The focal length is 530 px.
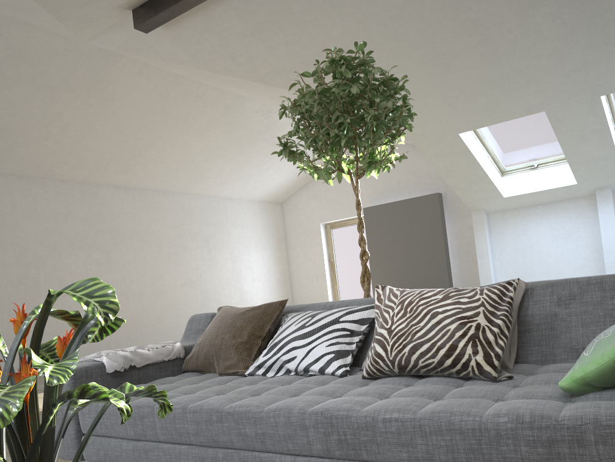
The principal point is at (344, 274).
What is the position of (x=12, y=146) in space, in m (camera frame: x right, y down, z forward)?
(-4.20, -1.63, 6.74)

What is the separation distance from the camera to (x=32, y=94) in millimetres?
6113

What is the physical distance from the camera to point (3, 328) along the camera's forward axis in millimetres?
6944

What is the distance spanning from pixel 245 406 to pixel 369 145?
153 centimetres

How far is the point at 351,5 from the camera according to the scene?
498 cm

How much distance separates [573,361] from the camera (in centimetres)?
181

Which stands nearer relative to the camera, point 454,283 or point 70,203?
point 70,203

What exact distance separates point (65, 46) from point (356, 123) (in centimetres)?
468

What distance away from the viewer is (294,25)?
208 inches

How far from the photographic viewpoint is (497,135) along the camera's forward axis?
732 cm

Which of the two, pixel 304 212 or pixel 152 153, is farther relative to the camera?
pixel 304 212

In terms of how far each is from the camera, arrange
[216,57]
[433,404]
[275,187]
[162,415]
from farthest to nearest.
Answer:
[275,187] → [216,57] → [433,404] → [162,415]

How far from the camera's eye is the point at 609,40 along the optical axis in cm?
510

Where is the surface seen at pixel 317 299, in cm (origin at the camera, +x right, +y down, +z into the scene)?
(-59, 52, 1167)

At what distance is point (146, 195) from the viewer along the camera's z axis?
9.04 m

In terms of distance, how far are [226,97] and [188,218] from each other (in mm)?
2822

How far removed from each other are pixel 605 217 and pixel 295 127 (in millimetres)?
6237

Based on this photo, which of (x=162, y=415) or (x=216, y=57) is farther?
(x=216, y=57)

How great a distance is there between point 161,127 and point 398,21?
4.08 metres

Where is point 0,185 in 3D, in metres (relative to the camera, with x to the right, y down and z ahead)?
(-4.59, -1.19, 7.10)

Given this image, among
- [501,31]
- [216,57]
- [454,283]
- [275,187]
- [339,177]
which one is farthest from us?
[275,187]

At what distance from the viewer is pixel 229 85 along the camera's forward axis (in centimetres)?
686

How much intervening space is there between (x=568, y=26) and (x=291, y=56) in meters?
2.75
